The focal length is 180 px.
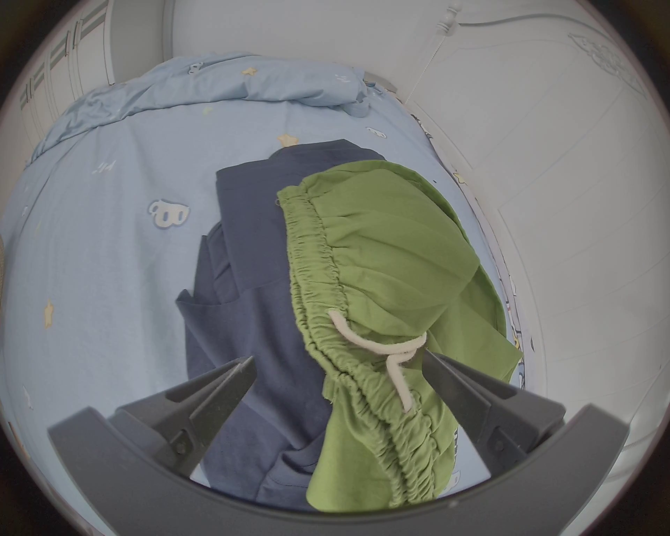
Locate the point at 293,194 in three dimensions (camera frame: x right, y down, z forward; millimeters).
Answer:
(-40, -74, 170)

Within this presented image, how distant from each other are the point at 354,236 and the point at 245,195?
0.130 m

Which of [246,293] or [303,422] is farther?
[246,293]

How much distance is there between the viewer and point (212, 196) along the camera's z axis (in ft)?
0.574

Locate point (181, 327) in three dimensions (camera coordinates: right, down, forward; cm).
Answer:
(-12.9, 5.0, 12.1)

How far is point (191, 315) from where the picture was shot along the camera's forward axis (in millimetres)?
116

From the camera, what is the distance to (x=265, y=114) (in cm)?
27.2

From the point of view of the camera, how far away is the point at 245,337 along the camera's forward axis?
0.123m

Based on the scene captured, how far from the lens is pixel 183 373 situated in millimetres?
107

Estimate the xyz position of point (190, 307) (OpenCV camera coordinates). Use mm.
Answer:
(-114, 31, 119)

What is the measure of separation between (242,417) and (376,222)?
18.2 cm

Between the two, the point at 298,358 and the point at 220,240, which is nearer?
the point at 298,358

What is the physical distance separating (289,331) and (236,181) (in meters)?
0.176

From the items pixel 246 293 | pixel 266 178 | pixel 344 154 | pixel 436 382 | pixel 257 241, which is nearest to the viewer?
pixel 436 382

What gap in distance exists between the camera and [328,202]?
6.49 inches

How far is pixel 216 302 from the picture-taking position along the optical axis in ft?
0.442

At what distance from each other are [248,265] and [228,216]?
6.1cm

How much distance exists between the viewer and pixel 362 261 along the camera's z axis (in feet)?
0.428

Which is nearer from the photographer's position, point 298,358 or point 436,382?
point 436,382

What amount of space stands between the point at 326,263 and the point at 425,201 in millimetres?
112

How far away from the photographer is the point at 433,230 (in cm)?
12.8

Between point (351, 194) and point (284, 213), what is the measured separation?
0.065m

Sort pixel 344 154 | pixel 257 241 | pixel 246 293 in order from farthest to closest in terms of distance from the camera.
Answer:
1. pixel 344 154
2. pixel 257 241
3. pixel 246 293
